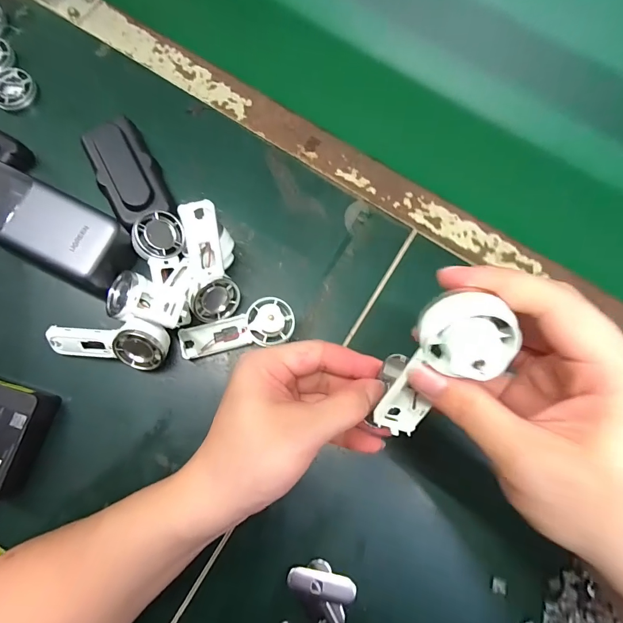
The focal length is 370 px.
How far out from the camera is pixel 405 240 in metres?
0.34

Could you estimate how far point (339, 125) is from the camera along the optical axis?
0.40 meters

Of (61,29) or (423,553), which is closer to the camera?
(423,553)

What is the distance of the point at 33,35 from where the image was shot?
1.137 feet

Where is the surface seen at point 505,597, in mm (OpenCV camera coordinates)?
(146, 218, 289)

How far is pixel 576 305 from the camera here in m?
0.16

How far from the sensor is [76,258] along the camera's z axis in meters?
0.26

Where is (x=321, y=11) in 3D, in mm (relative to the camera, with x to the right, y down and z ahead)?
(8, -321, 412)

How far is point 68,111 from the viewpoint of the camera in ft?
1.12

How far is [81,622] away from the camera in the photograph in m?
0.19

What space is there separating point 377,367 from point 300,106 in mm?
297

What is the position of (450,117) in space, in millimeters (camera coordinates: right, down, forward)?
(139, -197, 401)

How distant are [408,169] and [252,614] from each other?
0.43m

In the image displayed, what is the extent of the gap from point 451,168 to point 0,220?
1.351ft

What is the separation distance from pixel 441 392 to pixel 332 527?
17.1 centimetres

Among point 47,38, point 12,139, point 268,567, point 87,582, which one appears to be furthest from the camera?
point 47,38

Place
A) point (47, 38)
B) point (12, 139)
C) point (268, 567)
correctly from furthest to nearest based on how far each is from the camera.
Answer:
point (47, 38), point (12, 139), point (268, 567)

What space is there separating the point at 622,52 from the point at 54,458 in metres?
0.78

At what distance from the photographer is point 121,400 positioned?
286 mm

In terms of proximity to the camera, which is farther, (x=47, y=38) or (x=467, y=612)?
(x=47, y=38)

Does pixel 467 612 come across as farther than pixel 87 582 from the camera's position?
Yes

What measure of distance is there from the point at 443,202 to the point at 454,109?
11.5 cm

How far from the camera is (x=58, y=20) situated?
354 mm
